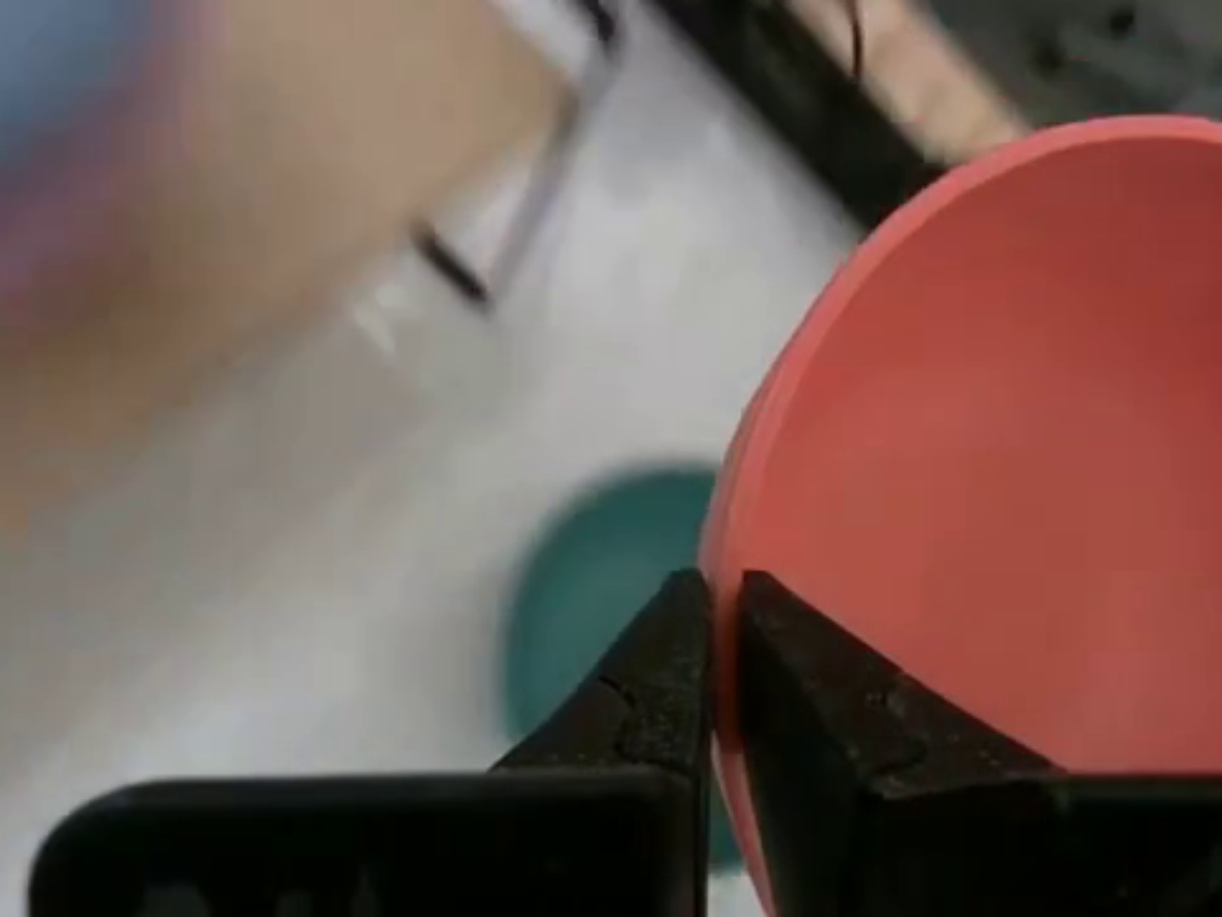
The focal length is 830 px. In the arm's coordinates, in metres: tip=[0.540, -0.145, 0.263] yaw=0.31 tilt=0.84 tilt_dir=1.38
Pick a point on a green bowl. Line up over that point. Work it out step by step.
Green bowl: pixel (619, 538)
Where the gripper would land: (367, 723)
Error right in the image: about 0.103 m
Error up in the image: about 0.086 m
Image right, in the arm's axes = (cos(yaw), sin(yaw)) = (cos(0.31), sin(0.31)) = (0.952, 0.305)
Image up, in the arm's axes = (-sin(yaw), cos(yaw)) = (-0.305, 0.952)
Move = error right * image right + error up * image up = 0.103 * (0.952, 0.305) + 0.086 * (-0.305, 0.952) = (0.072, 0.113) m
New position = tip + move = (0.540, -0.145) + (0.072, 0.113) = (0.612, -0.032) m
Length of the move = sqrt(0.072^2 + 0.113^2) = 0.134 m
Lined up to begin with (within 0.02 m)? 0.134 >= 0.02, so no
